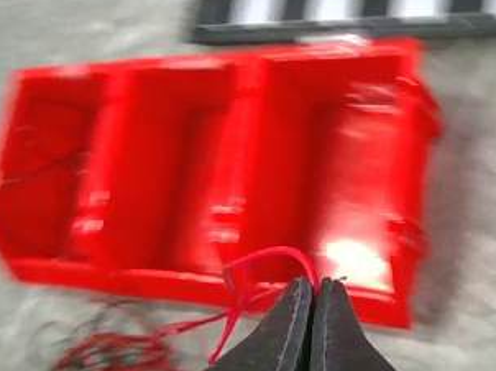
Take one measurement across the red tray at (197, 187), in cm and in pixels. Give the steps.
Physical size ≈ 18.2 cm
Edges: (194, 301), (223, 53)
Size in the image = √((223 - 194)² + (301 - 53)²) = 250 px
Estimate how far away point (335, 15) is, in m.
0.51
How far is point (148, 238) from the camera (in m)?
0.52
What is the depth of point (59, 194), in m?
0.58
